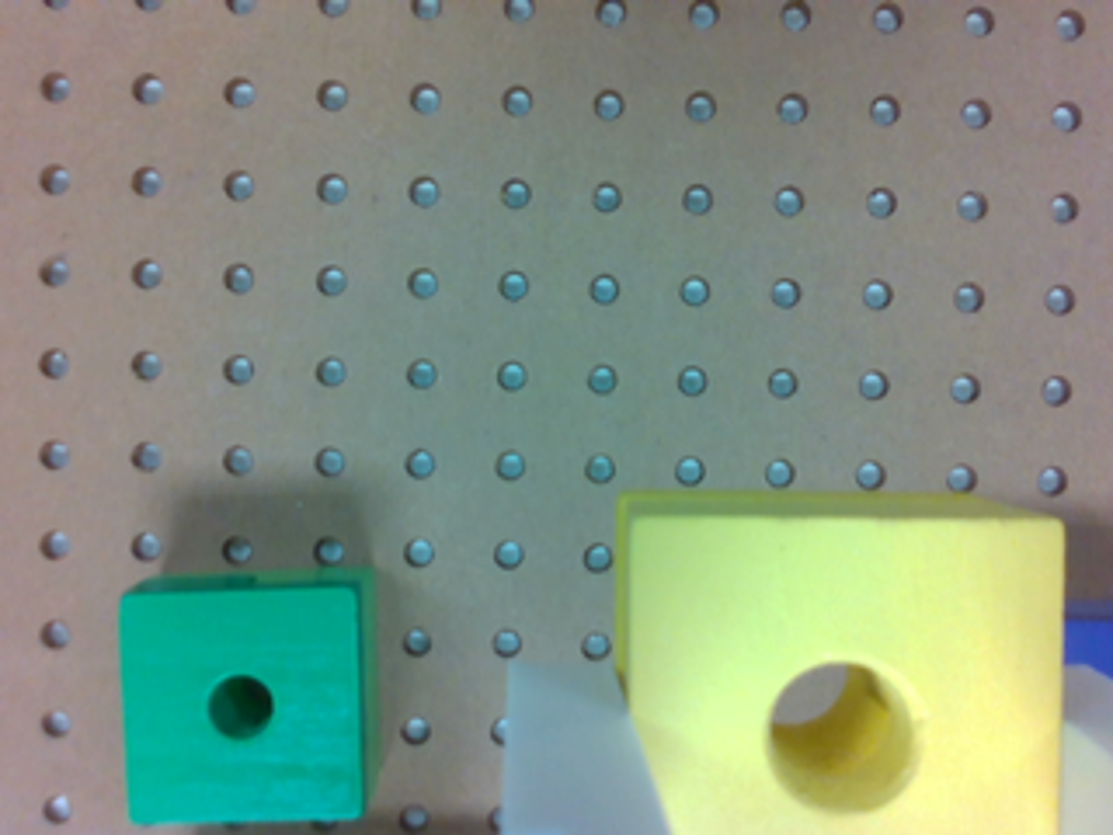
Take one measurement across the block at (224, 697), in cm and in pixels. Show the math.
Real size ≈ 6.3 cm
Opposite edges: (121, 701), (379, 692)
Size in the image = √((379 - 121)² + (701 - 692)²) = 258 px
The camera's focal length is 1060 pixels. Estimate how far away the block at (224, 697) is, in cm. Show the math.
Depth = focal length · real size / size in the image = 1060 · 6.3 / 258 = 25.9 cm
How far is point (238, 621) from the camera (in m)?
0.27
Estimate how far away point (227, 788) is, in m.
0.27
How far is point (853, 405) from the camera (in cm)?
29.5
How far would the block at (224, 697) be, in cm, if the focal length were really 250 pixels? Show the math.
Depth = focal length · real size / size in the image = 250 · 6.3 / 258 = 6.1 cm
